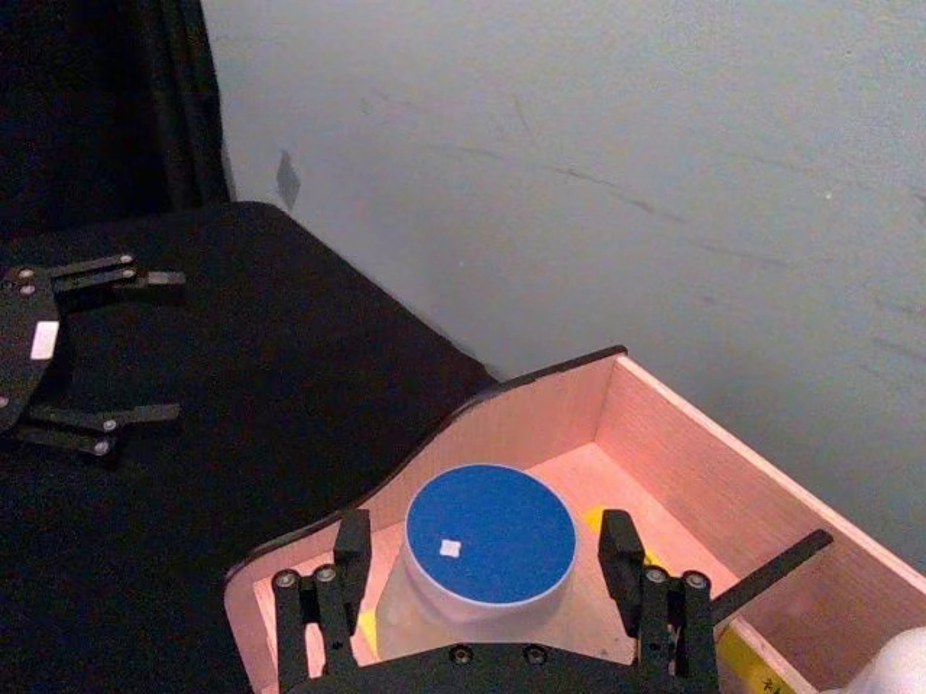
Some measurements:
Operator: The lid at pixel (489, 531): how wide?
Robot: 4.2cm
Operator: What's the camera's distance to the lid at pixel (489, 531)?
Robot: 14.4cm
